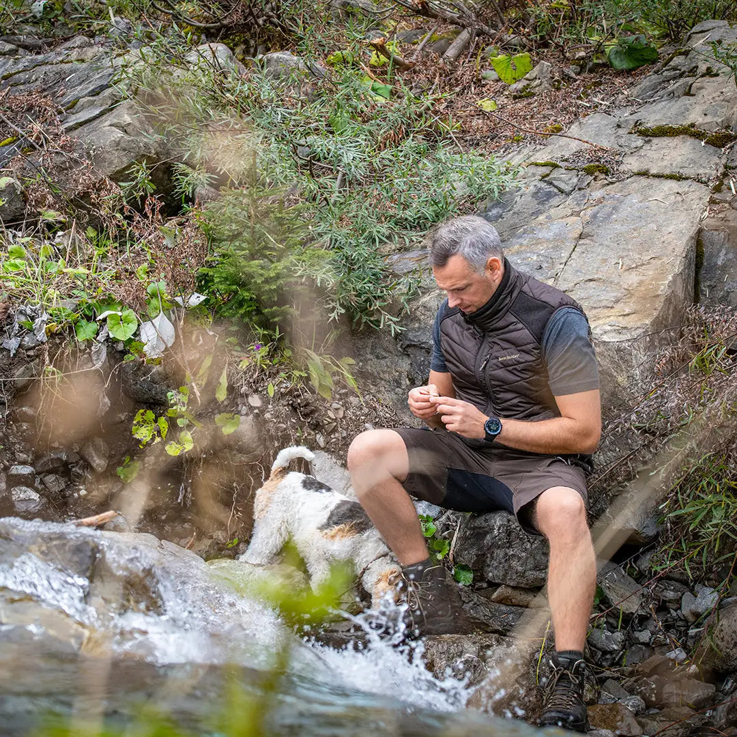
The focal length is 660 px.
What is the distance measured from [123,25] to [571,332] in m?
5.76

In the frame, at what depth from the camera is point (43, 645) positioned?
219cm

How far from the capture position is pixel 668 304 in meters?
3.79

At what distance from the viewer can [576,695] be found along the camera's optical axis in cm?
262

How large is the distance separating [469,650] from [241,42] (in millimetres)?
6147

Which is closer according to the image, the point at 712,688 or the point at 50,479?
the point at 712,688

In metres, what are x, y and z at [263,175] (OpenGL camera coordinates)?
(-0.70, 1.30, -4.43)

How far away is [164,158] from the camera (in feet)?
17.6

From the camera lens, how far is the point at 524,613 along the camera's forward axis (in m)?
3.34

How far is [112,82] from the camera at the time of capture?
564cm

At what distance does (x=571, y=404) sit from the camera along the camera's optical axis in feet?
9.62

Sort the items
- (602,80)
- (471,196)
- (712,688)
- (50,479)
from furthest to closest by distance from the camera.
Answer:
1. (602,80)
2. (471,196)
3. (50,479)
4. (712,688)

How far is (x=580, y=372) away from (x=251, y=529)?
2207 mm

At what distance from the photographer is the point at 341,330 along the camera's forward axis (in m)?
4.59

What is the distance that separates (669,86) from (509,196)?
1897mm

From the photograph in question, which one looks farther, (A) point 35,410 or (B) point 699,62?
(B) point 699,62

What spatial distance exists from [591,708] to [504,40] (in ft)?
20.7

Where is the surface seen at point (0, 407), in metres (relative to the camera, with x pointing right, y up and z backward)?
(-2.30, -0.24, -4.11)

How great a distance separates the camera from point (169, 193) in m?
5.52

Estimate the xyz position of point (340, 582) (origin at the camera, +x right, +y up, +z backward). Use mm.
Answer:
(-46, -345, -1061)

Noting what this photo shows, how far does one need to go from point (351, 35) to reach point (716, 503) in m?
4.02

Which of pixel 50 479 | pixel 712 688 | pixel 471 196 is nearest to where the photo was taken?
pixel 712 688

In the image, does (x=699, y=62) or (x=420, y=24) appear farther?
(x=420, y=24)
